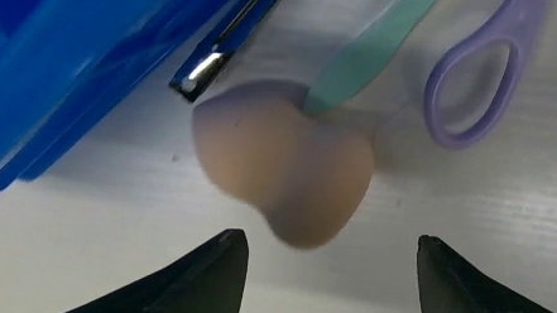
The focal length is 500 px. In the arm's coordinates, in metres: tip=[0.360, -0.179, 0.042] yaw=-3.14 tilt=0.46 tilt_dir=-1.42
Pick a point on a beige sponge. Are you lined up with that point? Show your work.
Beige sponge: pixel (283, 165)
Going straight down, the gripper lands at: (328, 244)
Gap right in the image: about -0.013 m
Gap up in the image: about 0.024 m
Image right, in the arm's axes = (cos(yaw), sin(yaw)) = (cos(-3.14), sin(-3.14)) = (-1.000, -0.002)
Image up, in the arm's axes = (-sin(yaw), cos(yaw)) = (0.002, -1.000)
Move = gap right * image right + gap up * image up = -0.013 * (-1.000, -0.002) + 0.024 * (0.002, -1.000) = (0.013, -0.024) m
Target = tip + move = (0.360, -0.179) + (0.013, -0.024) = (0.373, -0.203) m
Length of the move = sqrt(0.013^2 + (-0.024)^2) = 0.027 m
Lined up (within 0.02 m)? 0.027 >= 0.02, so no
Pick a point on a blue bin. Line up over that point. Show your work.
Blue bin: pixel (83, 8)
Going straight down, the gripper lands at: (328, 244)
Gap right in the image: about -0.032 m
Gap up in the image: about 0.070 m
Image right, in the arm's axes = (cos(yaw), sin(yaw)) = (cos(-3.14), sin(-3.14)) = (-1.000, -0.002)
Image up, in the arm's axes = (-sin(yaw), cos(yaw)) = (0.002, -1.000)
Move = gap right * image right + gap up * image up = -0.032 * (-1.000, -0.002) + 0.070 * (0.002, -1.000) = (0.032, -0.070) m
Target = tip + move = (0.360, -0.179) + (0.032, -0.070) = (0.392, -0.249) m
Length of the move = sqrt(0.032^2 + (-0.070)^2) = 0.077 m
Already lined up (within 0.02 m)? 0.077 >= 0.02, so no
